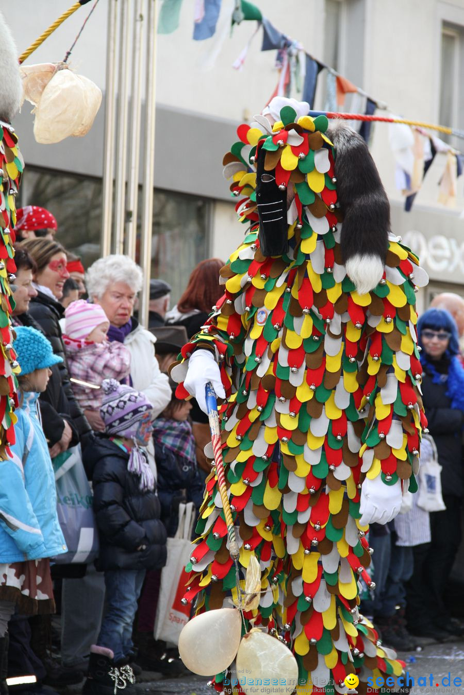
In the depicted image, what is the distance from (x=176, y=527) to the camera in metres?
9.13

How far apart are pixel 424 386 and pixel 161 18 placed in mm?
2978

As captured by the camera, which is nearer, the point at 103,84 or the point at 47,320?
the point at 47,320

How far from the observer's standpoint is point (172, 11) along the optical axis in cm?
1261

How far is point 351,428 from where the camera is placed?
20.3 feet

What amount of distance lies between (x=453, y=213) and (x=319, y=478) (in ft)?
58.2

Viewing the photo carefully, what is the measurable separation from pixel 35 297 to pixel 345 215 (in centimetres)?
287

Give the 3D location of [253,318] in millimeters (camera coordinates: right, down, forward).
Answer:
(70, -93, 6352)

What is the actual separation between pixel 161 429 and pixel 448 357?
2.97 metres

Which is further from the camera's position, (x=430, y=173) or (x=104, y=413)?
(x=430, y=173)

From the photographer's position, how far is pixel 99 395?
897cm

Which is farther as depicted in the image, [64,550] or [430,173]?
[430,173]

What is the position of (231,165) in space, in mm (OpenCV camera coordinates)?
(-3, -628, 6707)

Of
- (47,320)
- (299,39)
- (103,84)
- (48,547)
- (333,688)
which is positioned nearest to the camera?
(333,688)

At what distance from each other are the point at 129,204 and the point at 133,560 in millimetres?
3880

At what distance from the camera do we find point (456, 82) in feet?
78.2

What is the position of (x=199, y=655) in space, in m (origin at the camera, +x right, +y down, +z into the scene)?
(-0.09, 0.86, 5.39)

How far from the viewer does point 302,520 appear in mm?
5988

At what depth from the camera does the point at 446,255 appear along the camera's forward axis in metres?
23.2

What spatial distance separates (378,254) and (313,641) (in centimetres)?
121

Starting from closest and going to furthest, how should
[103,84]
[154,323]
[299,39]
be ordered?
1. [154,323]
2. [103,84]
3. [299,39]

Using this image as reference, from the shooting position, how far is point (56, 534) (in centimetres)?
732

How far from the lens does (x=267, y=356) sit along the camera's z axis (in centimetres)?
620
